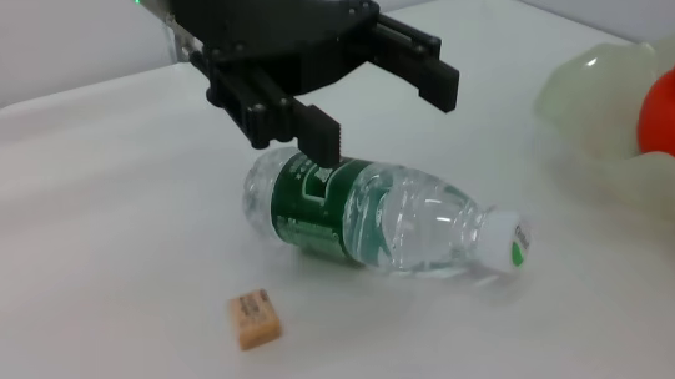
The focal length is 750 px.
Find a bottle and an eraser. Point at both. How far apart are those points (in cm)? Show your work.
Bottle: at (389, 217), depth ≈ 42.3 cm
Eraser: at (253, 316), depth ≈ 40.8 cm
Gap in the image plane ≈ 8.8 cm
Depth gap = 42.3 - 40.8 = 1.5 cm
Straight-line distance = √(gap in the image plane² + depth gap²) = √(8.8² + 1.5²) = 8.9 cm
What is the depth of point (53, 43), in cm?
83.4
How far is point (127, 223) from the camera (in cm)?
54.2
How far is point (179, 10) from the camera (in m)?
0.349
